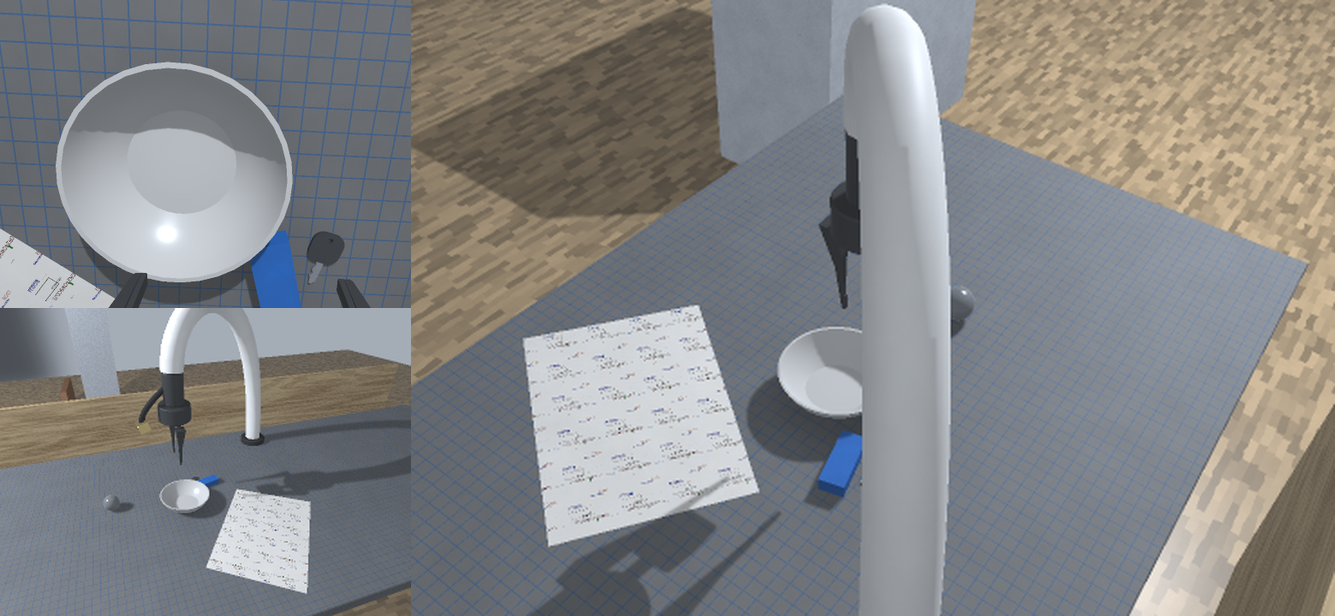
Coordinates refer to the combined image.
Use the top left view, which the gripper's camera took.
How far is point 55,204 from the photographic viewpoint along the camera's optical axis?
0.255m

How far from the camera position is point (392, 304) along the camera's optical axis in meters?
0.266

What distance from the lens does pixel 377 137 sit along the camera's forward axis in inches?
8.94

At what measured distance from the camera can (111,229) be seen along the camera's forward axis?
0.231 meters

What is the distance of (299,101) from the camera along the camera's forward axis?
22.3cm

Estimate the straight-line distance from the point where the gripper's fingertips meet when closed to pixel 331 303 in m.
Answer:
0.193

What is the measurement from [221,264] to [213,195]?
45 mm

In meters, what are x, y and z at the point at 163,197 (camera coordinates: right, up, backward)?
(-0.028, -0.030, -0.244)

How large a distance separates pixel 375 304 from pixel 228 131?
0.181m

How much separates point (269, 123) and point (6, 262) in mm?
221

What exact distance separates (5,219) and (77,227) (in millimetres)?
78

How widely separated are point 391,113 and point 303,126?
0.057 m

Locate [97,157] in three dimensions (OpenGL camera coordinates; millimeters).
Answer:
(-67, -2, -225)

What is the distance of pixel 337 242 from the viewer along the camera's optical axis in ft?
0.816

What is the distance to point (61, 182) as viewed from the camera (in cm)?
20.9

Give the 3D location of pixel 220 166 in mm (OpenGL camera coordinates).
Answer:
(10, -8, -235)

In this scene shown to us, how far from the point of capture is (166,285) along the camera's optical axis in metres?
0.271

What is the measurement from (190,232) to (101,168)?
0.073 meters

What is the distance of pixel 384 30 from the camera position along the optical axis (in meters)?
0.207
